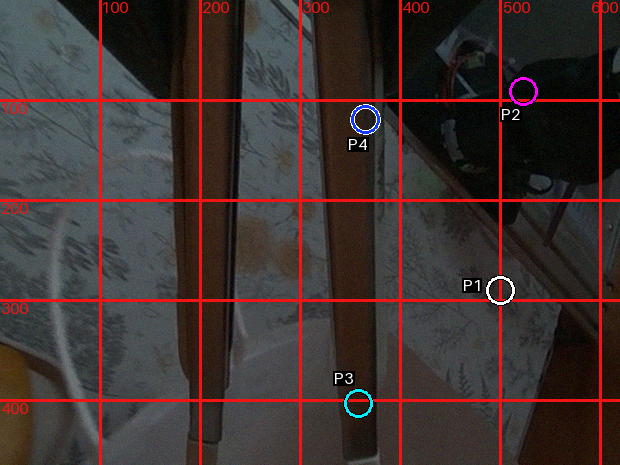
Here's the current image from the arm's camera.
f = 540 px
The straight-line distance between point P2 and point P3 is thirty-seven centimetres.
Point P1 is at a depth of fifty-four centimetres.
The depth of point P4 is eight centimetres.
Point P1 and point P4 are fifty centimetres apart.
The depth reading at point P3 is ten centimetres.
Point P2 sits forty-one centimetres from the camera.
